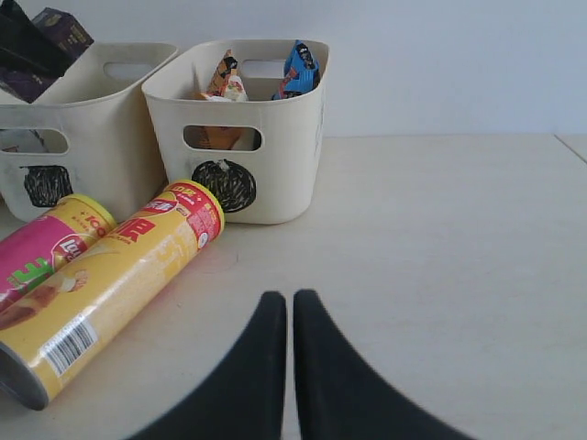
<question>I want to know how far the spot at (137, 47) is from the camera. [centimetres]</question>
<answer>63.0</answer>
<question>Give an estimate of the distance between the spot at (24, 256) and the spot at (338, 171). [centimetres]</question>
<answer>37.5</answer>
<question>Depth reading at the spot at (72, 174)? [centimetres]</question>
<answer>45.7</answer>
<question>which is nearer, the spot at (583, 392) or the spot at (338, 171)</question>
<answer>spot at (583, 392)</answer>
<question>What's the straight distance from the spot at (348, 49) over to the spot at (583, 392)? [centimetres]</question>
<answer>47.6</answer>
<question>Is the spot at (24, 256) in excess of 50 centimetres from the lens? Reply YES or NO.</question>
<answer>NO</answer>
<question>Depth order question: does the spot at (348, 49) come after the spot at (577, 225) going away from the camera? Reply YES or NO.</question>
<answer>YES</answer>
